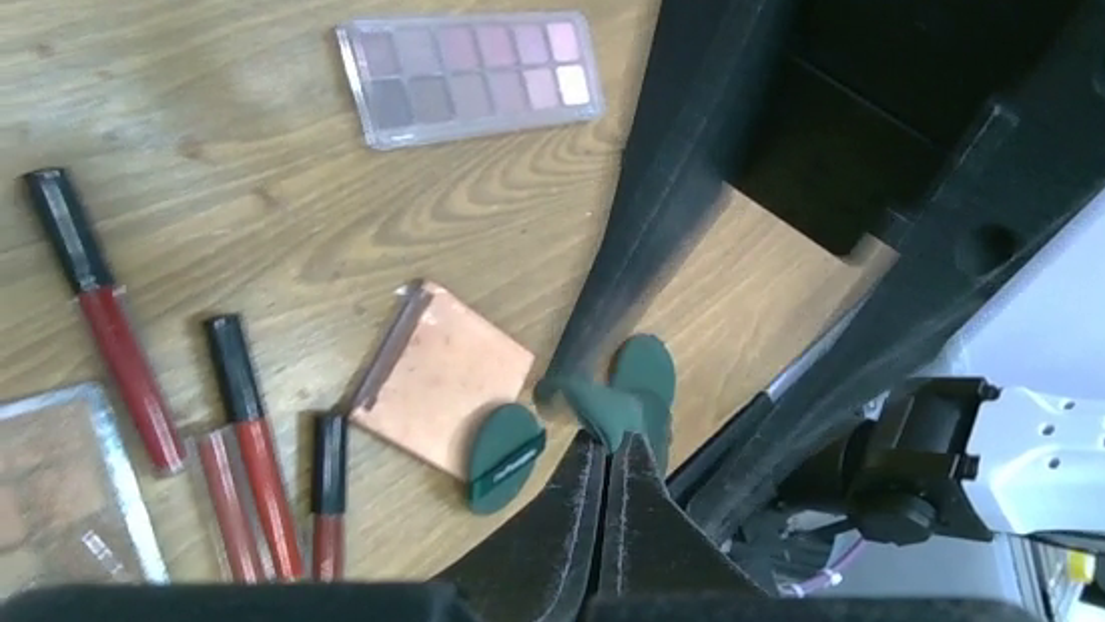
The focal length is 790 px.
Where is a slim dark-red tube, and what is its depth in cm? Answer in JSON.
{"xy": [109, 322], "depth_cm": 24.9}
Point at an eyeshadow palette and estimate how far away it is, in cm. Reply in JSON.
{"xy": [434, 79], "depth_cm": 33.7}
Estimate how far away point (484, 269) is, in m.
0.363
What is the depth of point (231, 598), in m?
0.033
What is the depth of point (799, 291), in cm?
54.8
